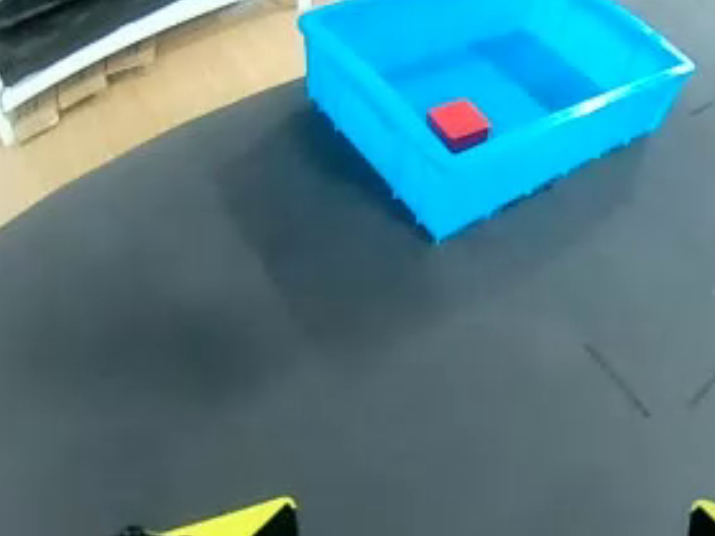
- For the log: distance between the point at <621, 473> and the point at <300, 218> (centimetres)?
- Best guess: 23.0 cm.
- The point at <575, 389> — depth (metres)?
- Close to 0.256 m.
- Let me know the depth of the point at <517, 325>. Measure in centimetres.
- 27.8 cm from the camera.
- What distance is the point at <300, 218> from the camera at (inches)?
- The point at <300, 218> sits about 12.7 in away.
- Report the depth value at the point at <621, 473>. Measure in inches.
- Roughly 9.0 in from the viewpoint.
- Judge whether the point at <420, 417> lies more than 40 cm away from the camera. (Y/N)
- N
